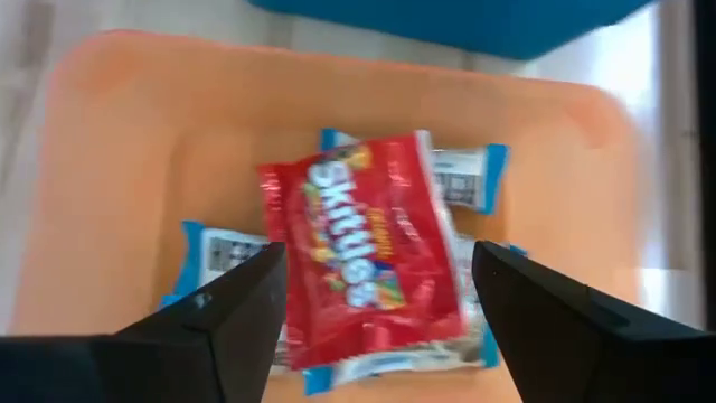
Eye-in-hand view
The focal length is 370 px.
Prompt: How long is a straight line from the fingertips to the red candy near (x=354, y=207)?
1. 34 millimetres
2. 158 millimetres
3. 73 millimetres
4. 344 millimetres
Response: 1

